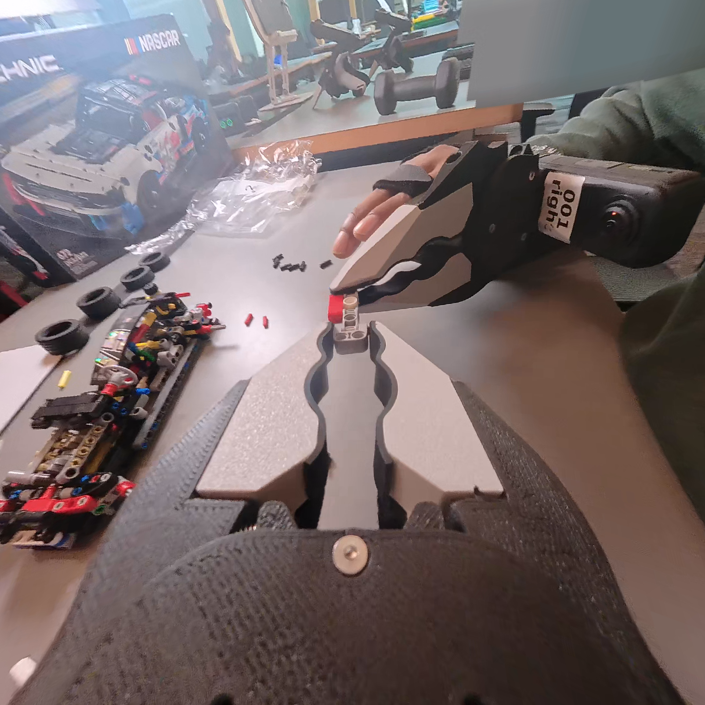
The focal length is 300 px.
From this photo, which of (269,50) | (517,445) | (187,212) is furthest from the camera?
(269,50)

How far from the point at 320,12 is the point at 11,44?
609.7 centimetres

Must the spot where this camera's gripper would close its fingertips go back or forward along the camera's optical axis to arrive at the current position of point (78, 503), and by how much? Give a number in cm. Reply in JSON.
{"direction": "forward", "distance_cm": 3.3}

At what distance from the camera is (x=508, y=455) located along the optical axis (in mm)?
72

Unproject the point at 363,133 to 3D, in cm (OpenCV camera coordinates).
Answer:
(2.2, -42.4, 57.3)

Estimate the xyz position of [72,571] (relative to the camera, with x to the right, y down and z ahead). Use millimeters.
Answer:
(-175, 137, 185)

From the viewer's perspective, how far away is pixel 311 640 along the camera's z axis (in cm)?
4.1

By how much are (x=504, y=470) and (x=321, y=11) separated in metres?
6.65

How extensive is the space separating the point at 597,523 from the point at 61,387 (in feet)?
1.50

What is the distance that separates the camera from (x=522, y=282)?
29.0 centimetres

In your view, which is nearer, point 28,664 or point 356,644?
point 356,644

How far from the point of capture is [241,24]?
362.6cm

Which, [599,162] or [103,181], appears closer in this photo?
[599,162]

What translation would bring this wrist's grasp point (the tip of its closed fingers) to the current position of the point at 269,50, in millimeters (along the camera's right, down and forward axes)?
(-251, -900, 743)

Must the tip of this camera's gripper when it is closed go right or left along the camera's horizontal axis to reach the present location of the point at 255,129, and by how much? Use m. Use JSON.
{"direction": "left", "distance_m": 0.249}

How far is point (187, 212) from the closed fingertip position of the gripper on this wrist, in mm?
564

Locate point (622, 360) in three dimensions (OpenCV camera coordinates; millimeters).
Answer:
(195, 6, 214)

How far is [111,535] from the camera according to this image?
0.184 feet

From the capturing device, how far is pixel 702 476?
144 millimetres

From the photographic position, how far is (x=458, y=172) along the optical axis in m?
0.16

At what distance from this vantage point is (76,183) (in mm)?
446

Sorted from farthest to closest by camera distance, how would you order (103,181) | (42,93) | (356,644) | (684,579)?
1. (103,181)
2. (42,93)
3. (684,579)
4. (356,644)

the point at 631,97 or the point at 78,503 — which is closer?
the point at 78,503

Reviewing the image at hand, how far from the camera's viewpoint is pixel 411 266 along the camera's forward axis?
20.7 cm

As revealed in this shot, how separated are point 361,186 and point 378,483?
20.65 inches

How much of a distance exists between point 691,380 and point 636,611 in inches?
4.67

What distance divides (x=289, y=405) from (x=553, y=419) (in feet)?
0.61
